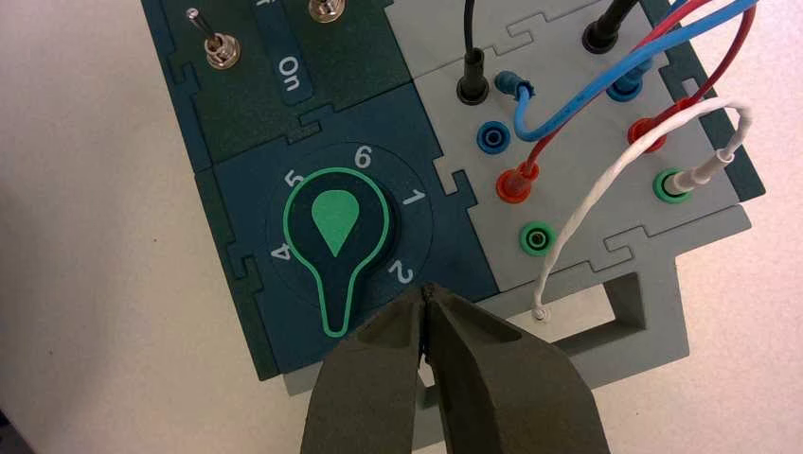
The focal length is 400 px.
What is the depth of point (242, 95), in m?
0.186
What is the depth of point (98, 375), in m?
0.279
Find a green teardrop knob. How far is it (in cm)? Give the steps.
Position in the image: (337, 242)
Edges: (303, 264), (389, 229)
Apparent size = sqrt((389 - 303)^2 + (264 - 229)^2) = 93 px
Physical size: about 3.5 cm
Distance = focal length * physical size / apparent size = 400 * 3.5 / 93 = 15.1 cm
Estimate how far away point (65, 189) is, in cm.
29.4
